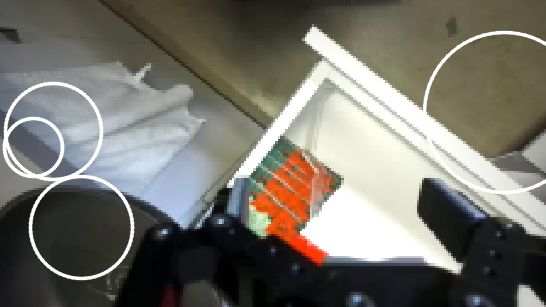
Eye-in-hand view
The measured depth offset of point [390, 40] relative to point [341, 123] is 22.5 in.
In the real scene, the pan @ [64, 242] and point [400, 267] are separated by 17.5 in, point to point.
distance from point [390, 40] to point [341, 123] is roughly 28.5 in
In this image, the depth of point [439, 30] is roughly 39.6 in.
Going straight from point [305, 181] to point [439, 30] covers 32.4 in.
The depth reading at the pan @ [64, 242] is 16.0 in.
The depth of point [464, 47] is 39.5 in.
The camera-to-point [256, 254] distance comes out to 3.6 in.
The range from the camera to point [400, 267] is 3.8 in.
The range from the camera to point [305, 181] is 20.0 in.
